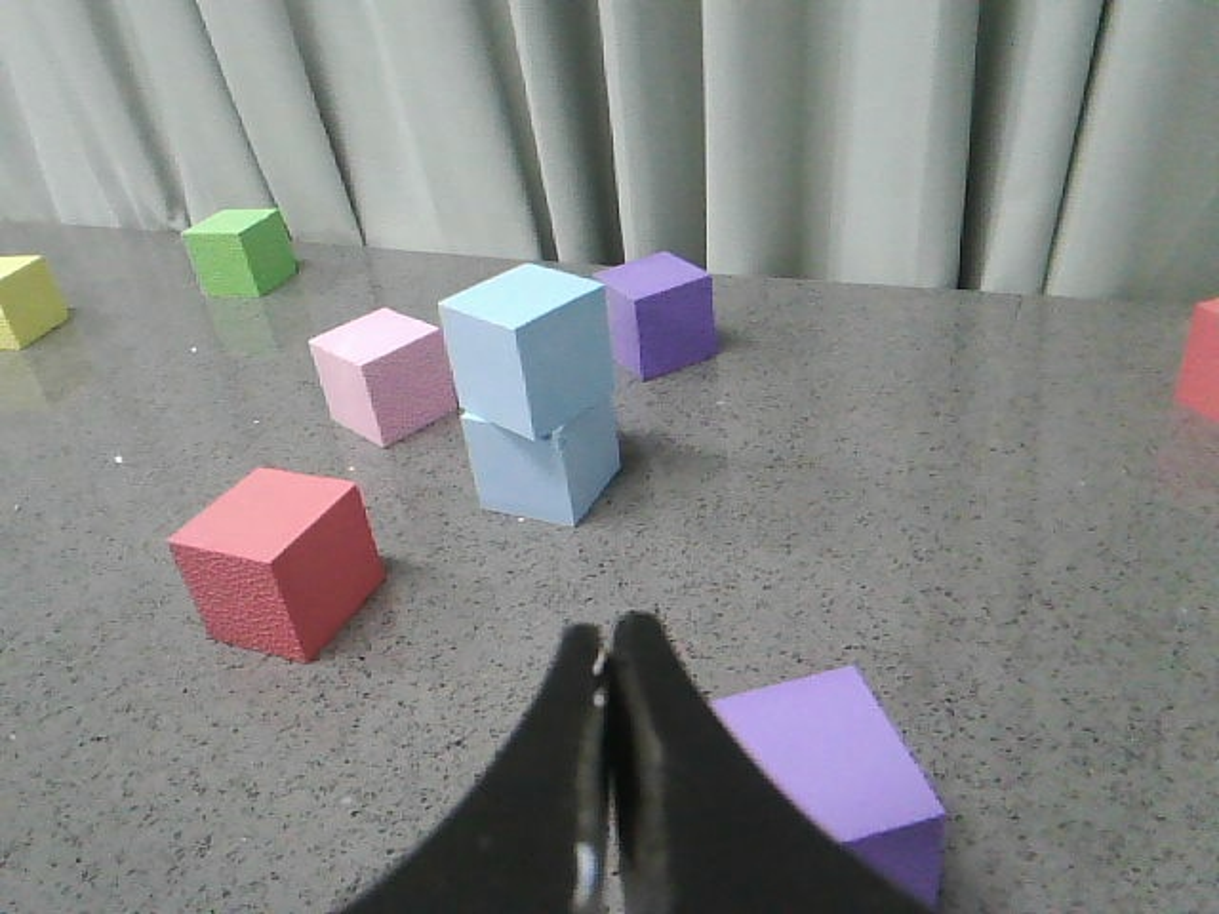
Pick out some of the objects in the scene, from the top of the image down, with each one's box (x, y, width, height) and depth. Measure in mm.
green cube: [183, 208, 114, 89]; 818 mm
purple cube: [596, 251, 122, 130]; 606 mm
light blue cube: [440, 265, 173, 175]; 439 mm
red cube: [1175, 299, 44, 122]; 517 mm
pink cube: [309, 308, 148, 139]; 574 mm
light blue cube: [461, 400, 158, 126]; 486 mm
red cube: [170, 468, 215, 193]; 410 mm
purple cube: [714, 666, 231, 240]; 292 mm

